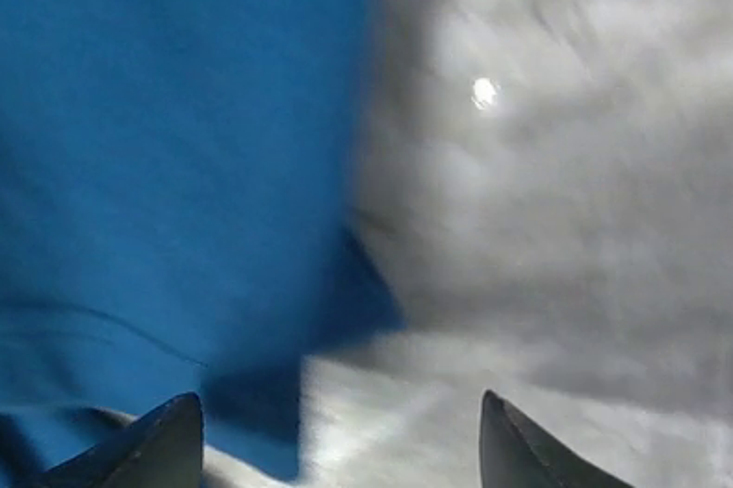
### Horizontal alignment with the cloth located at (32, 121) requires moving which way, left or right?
Left.

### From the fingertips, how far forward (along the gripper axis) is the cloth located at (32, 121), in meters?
0.04 meters.

